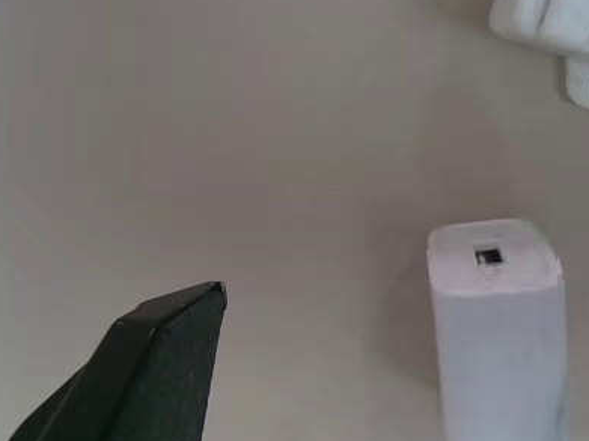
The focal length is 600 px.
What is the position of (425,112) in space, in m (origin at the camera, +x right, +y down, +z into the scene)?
(0.029, -0.024, 0.127)

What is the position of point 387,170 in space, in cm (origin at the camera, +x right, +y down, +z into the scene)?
(2.2, -1.1, 13.4)

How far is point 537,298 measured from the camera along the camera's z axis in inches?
4.20

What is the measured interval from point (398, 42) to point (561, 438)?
90mm

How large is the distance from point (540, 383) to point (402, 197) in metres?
0.051

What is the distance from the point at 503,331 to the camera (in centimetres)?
11.0

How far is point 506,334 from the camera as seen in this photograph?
0.110 meters

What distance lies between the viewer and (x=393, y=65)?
0.410ft

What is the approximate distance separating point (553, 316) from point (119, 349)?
78 millimetres

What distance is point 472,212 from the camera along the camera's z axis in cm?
13.3

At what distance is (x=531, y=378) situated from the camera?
0.111 m

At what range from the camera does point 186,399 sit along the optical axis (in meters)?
0.084

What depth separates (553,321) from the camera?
10.7 centimetres

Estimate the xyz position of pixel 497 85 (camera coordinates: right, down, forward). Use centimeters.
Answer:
(4.3, -2.9, 12.1)

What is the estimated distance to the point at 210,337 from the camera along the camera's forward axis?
0.097 metres
